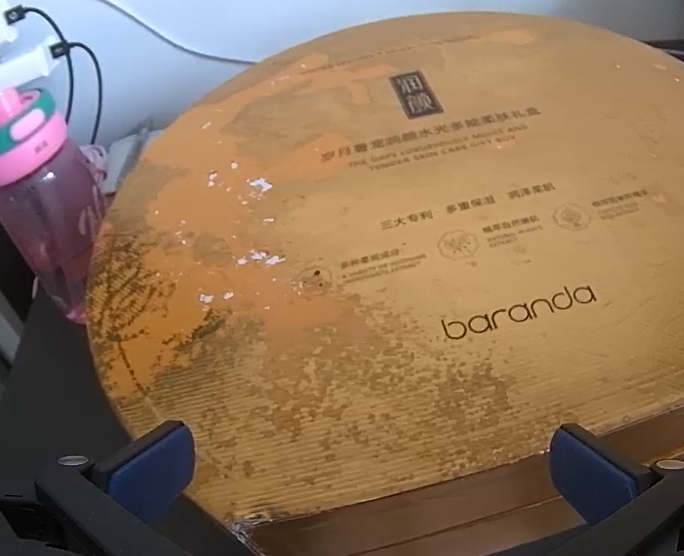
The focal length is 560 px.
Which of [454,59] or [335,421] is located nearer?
[335,421]

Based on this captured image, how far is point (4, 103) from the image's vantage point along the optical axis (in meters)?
0.282

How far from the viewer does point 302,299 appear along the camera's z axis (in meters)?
0.216

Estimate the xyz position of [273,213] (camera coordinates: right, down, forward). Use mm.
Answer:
(-31, -29, 251)

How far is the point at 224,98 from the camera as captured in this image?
0.333 metres

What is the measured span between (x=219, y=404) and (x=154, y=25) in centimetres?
45.6

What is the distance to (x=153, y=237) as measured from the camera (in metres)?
0.259

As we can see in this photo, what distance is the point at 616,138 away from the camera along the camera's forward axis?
9.49 inches

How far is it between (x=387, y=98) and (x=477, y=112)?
5.2 centimetres

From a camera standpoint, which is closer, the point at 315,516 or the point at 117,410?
the point at 315,516

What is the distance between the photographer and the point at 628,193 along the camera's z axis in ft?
0.711

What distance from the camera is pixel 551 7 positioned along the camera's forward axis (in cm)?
53.4

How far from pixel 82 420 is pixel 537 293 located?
284 millimetres

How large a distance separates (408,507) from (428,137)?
172 millimetres

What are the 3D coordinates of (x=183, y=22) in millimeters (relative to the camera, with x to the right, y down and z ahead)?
(-161, -256, 510)

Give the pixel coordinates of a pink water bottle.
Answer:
(44, 203)

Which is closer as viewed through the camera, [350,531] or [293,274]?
[350,531]

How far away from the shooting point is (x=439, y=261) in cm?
21.4
